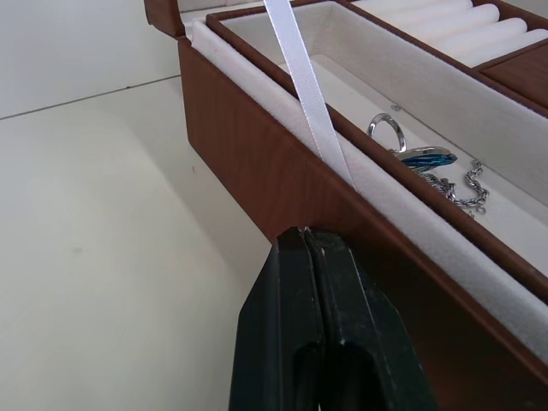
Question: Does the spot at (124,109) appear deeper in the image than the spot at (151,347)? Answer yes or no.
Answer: yes

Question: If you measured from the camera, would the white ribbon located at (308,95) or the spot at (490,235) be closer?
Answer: Going with the spot at (490,235).

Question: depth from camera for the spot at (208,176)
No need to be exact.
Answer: Depth: 0.15 m.

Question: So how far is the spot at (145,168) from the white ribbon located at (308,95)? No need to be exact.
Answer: approx 0.09 m

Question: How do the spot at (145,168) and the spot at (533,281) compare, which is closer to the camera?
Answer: The closer one is the spot at (533,281).

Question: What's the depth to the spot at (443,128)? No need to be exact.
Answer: Its depth is about 0.14 m.

